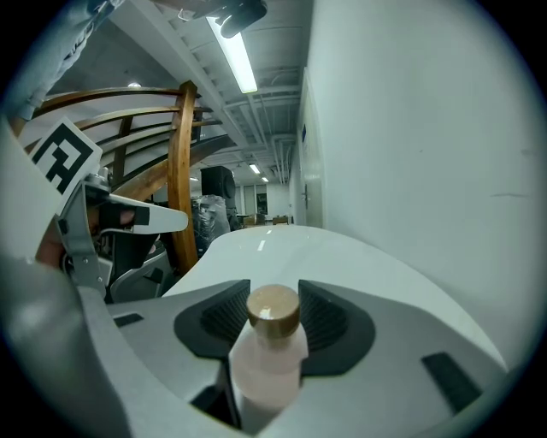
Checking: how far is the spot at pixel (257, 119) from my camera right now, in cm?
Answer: I'd estimate 158.7cm.
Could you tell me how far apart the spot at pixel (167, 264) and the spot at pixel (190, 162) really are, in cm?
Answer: Roughly 103.2cm in a straight line.
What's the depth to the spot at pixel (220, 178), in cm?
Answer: The depth is 205.3cm.
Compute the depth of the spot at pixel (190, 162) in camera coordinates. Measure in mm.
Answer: 1170mm from the camera.
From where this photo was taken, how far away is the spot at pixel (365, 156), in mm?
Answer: I'd estimate 342mm.
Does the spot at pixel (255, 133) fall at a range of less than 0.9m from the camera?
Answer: no
